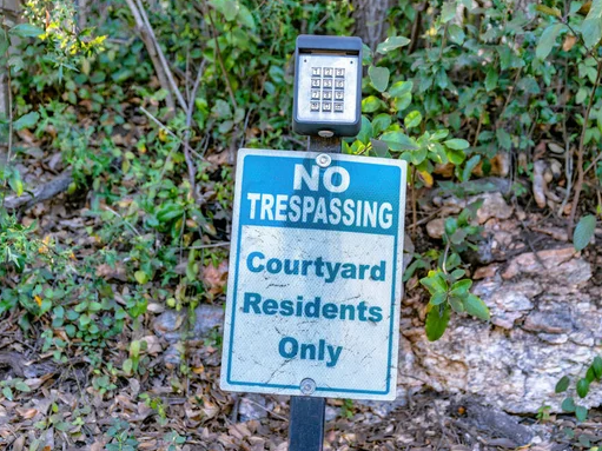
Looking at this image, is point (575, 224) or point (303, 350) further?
point (575, 224)

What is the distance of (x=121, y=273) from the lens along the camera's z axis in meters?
3.81

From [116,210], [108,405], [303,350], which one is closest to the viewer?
[303,350]

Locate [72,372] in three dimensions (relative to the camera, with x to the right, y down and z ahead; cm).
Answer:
(-110, 71, 346)

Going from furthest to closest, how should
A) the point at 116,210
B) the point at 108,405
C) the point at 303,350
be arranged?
the point at 116,210
the point at 108,405
the point at 303,350

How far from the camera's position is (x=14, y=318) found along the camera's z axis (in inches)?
143

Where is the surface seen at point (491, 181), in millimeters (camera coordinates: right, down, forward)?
(1096, -250, 4068)

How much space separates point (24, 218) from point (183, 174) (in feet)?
2.99

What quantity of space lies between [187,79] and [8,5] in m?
1.10

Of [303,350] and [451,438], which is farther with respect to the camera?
[451,438]

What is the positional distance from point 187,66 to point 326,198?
2.89m

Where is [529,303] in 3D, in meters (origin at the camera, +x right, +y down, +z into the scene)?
(1.19, 0.41, 3.69)

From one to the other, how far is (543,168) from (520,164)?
0.15 m

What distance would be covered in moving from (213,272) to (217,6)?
4.70ft

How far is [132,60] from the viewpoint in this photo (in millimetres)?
4653

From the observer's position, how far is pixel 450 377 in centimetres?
363

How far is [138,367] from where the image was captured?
3.51m

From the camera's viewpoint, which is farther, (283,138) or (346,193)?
(283,138)

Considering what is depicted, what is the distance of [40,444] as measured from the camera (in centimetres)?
307

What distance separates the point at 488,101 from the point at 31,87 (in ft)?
9.21

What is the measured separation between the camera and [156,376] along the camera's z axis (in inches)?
140

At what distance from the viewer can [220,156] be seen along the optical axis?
14.2 feet

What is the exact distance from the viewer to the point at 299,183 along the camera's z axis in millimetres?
1869
